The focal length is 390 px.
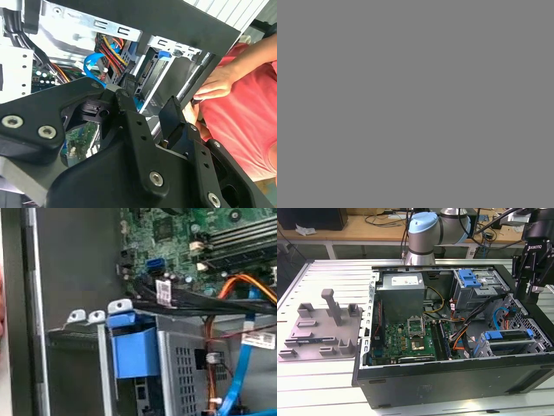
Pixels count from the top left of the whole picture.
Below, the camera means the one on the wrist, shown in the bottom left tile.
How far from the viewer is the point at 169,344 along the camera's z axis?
0.808ft

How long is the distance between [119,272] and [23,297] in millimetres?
148

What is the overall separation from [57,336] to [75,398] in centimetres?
5.7

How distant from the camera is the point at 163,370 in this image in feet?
0.772

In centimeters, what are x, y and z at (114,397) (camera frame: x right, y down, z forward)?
(-1.5, 5.5, 24.6)

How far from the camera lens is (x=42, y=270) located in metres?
0.272

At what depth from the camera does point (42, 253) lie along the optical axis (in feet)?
0.906

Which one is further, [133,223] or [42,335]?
[133,223]

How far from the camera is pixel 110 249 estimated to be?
397 millimetres

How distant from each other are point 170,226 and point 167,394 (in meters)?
0.210

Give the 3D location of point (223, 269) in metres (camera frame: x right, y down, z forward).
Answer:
(0.076, -0.038, 0.354)

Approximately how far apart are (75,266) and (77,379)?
9.2 centimetres

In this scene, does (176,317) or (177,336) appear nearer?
(177,336)

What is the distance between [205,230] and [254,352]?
0.123 meters

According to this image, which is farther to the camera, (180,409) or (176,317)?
(176,317)

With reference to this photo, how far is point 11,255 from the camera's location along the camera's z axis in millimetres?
273

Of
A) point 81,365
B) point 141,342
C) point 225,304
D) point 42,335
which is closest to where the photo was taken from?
point 141,342

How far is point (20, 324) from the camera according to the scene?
0.262 meters

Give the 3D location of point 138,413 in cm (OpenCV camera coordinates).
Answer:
(0.0, 6.2, 23.4)

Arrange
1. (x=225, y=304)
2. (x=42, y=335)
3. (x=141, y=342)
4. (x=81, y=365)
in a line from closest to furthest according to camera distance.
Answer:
(x=141, y=342) < (x=42, y=335) < (x=225, y=304) < (x=81, y=365)

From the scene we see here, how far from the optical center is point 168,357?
0.243 metres

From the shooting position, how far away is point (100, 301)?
0.360 meters

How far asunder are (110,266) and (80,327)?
0.126 m
